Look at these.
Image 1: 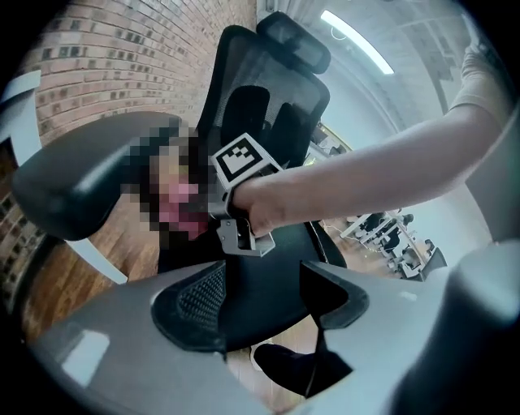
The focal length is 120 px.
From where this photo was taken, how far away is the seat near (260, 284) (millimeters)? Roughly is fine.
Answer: 215 millimetres
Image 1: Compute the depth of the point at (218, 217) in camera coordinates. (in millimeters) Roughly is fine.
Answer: 159 millimetres
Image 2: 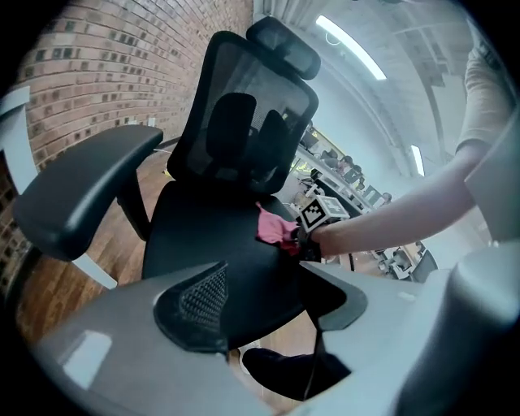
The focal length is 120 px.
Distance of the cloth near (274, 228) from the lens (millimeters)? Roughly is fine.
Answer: 404 millimetres
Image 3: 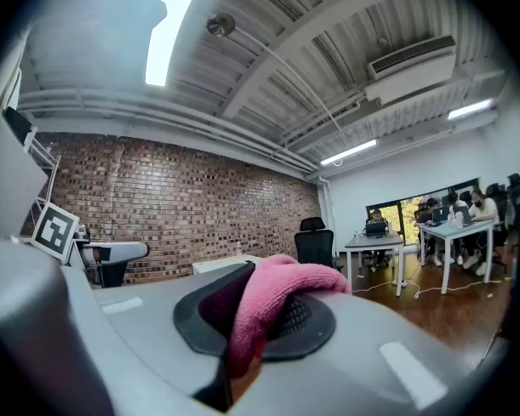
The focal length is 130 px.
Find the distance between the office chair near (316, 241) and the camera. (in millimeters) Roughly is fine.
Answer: 1558 millimetres
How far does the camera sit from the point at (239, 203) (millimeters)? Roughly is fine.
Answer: 2023 millimetres
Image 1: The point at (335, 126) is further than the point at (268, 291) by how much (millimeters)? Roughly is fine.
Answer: 2239 millimetres
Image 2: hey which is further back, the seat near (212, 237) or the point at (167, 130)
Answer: The point at (167, 130)
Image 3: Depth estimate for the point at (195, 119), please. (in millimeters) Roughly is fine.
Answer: 1511 millimetres
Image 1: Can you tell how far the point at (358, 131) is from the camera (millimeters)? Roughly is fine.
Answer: 2362 millimetres
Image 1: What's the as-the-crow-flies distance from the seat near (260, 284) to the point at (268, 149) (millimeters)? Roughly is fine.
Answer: 419 millimetres
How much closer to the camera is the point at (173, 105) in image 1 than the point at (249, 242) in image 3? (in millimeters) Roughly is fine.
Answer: 1146 millimetres
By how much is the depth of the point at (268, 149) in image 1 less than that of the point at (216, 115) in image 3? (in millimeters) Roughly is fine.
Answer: 1214 millimetres
